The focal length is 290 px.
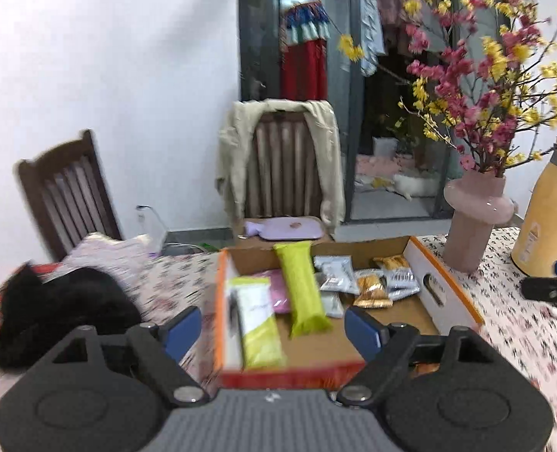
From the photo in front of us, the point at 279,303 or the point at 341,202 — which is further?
the point at 341,202

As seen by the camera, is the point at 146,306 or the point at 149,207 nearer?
the point at 146,306

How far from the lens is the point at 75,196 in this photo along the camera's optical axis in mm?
757

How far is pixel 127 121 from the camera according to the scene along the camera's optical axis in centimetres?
124.4

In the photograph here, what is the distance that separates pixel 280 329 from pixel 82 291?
0.994ft

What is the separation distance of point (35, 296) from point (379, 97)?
3.67m

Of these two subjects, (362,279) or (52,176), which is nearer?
(362,279)

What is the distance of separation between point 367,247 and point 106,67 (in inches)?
49.80

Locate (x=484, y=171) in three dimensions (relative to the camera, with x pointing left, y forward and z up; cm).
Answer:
(-36.1, 40.5, 10.1)

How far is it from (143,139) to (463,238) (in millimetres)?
1619

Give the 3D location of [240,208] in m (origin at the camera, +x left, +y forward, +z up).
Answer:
(0.167, 1.265, 0.079)

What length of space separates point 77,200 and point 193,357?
73.5cm

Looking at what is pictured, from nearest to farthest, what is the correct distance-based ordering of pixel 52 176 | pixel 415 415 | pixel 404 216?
pixel 415 415 → pixel 52 176 → pixel 404 216

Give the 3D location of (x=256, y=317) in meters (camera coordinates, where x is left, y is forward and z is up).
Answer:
(0.028, 0.357, -0.118)

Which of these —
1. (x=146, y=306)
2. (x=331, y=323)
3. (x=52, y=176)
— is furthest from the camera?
(x=52, y=176)

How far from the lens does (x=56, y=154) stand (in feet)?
2.13

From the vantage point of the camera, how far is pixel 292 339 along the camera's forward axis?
14.27 inches

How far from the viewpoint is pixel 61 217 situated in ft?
2.19

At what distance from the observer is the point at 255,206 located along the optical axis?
4.236 feet

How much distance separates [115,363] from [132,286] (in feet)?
1.39

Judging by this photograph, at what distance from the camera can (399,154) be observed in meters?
3.46

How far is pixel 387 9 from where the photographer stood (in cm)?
195.3

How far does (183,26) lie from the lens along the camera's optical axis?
129.5 cm
